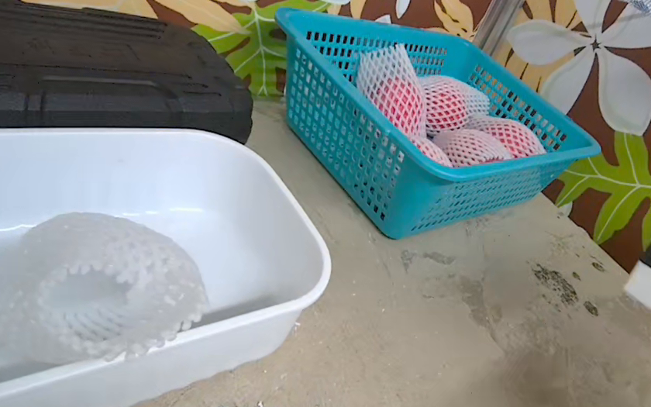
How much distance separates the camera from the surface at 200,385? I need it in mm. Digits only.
321

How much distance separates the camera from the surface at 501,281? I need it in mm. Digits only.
508

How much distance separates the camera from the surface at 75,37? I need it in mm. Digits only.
431

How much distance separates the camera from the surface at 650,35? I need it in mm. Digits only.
636

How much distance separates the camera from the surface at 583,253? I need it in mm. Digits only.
618

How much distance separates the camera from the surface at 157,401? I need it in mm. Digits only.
305

